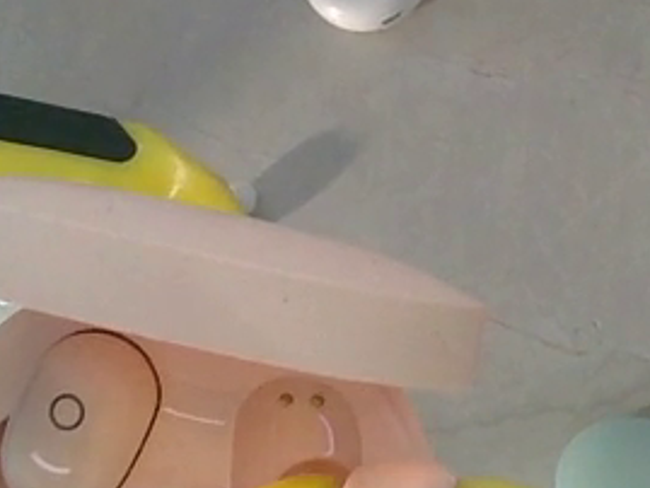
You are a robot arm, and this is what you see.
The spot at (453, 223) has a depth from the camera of 33 cm.
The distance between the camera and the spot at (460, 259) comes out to 32 cm.
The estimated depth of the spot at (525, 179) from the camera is 32 cm.
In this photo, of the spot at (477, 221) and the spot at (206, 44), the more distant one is the spot at (206, 44).
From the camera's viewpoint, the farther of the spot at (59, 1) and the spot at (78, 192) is the spot at (59, 1).
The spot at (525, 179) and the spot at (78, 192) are 25 cm apart.
